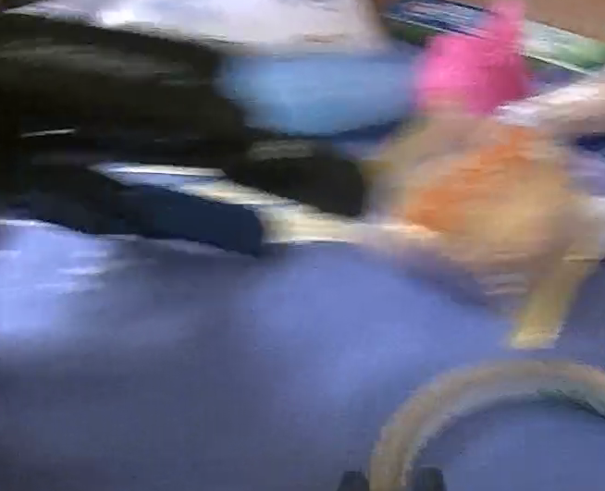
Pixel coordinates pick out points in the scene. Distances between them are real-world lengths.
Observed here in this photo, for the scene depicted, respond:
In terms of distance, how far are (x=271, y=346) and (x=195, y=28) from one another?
0.766 feet

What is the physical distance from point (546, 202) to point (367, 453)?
11.5 cm

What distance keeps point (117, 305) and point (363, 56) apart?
0.735 ft

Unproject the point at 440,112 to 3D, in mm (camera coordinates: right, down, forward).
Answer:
(57, -56, 282)

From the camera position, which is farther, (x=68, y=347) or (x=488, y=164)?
(x=488, y=164)

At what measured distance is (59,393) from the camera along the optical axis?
0.199 metres

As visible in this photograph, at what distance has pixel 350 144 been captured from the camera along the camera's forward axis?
1.159 ft

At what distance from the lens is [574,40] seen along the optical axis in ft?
1.602

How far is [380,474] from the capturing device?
161 mm

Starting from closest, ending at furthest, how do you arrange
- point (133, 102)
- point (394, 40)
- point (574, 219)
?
point (133, 102), point (574, 219), point (394, 40)

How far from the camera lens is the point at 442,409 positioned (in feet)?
0.601

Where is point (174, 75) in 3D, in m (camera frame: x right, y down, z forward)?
(-0.027, -0.036, 0.142)

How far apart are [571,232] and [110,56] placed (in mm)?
165

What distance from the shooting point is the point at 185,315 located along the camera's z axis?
9.13 inches

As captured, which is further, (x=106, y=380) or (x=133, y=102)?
(x=106, y=380)

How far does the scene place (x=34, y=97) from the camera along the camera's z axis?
0.139 meters

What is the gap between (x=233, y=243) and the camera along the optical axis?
26.0 cm

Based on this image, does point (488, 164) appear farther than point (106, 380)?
Yes

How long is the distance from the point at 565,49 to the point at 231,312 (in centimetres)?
37.6

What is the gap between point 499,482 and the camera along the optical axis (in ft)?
0.549

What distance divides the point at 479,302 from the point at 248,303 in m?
0.081

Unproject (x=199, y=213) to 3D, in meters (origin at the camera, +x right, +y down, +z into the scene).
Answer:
(-0.038, -0.012, 0.253)

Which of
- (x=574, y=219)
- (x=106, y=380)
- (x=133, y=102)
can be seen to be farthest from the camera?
(x=574, y=219)
